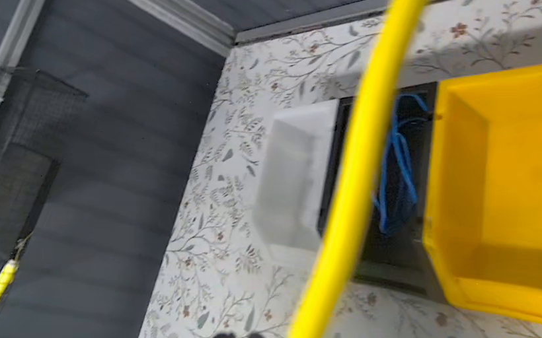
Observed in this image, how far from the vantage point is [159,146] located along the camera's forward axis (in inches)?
34.62

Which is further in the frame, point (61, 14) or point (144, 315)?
point (144, 315)

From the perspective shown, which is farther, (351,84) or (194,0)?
(194,0)

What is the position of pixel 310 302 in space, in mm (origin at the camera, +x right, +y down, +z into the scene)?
(5, 17, 66)

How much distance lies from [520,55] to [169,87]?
0.627 m

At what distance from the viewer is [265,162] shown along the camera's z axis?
584 millimetres

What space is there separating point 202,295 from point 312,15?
18.42 inches

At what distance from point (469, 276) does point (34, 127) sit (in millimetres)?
667

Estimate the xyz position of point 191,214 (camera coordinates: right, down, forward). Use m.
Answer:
(-0.150, 0.074, 0.826)

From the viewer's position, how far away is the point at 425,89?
43.0 centimetres

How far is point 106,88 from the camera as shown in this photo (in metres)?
0.800

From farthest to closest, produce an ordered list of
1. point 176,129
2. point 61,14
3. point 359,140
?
1. point 176,129
2. point 61,14
3. point 359,140

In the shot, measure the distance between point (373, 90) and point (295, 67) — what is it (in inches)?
26.52

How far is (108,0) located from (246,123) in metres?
0.341

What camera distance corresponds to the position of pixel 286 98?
0.711m

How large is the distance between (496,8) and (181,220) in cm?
60.5

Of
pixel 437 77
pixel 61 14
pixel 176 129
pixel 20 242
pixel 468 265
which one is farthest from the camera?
pixel 176 129

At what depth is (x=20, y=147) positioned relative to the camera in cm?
67.0

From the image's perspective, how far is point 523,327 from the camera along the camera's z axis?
1.298 feet

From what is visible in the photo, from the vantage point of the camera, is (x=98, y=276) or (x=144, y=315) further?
(x=144, y=315)

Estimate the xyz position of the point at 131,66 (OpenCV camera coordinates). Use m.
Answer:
(-0.271, -0.188, 0.825)

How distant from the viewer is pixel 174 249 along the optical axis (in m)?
0.830

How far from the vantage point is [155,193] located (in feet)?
2.902
